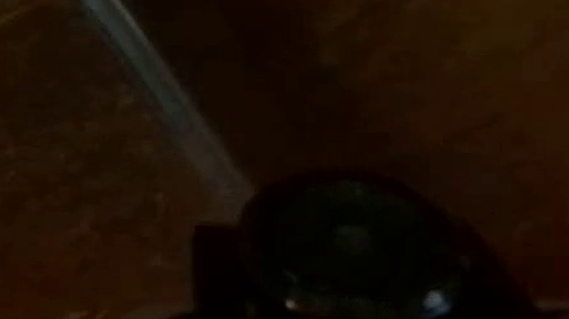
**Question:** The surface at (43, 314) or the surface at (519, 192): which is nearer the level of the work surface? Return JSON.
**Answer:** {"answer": "surface at (519, 192)"}

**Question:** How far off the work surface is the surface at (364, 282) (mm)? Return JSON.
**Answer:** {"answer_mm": 284}

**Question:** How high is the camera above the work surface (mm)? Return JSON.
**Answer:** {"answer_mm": 382}

